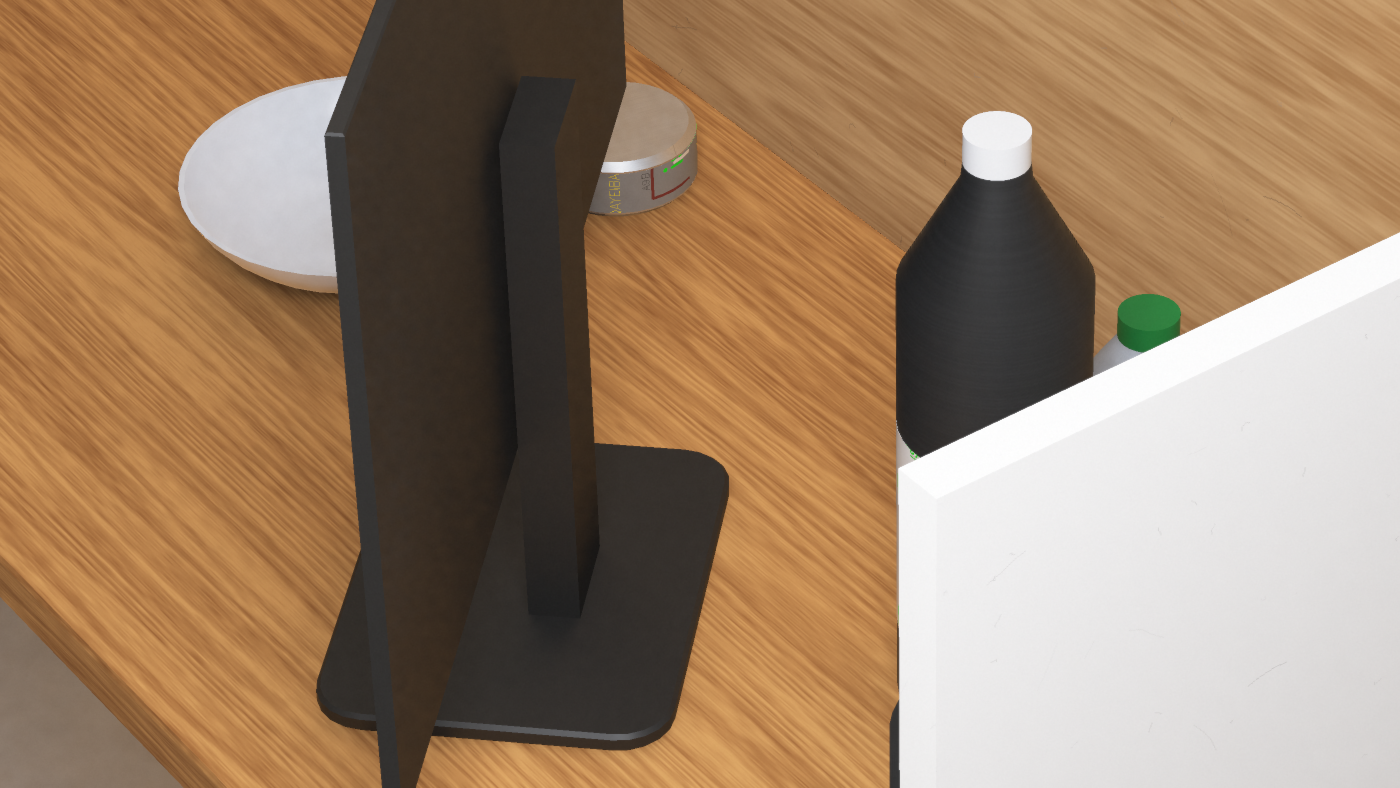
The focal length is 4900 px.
Operator: Between the spot at pixel (650, 14) and the spot at pixel (809, 709), what's closest to the camera?
Robot: the spot at pixel (809, 709)
Operator: Verify: the spot at pixel (87, 29) has smaller depth from the camera than the spot at pixel (497, 99). Return a boolean.
Robot: false
Operator: Estimate the camera's range to the monitor at (488, 384).
Robot: 2.19 meters
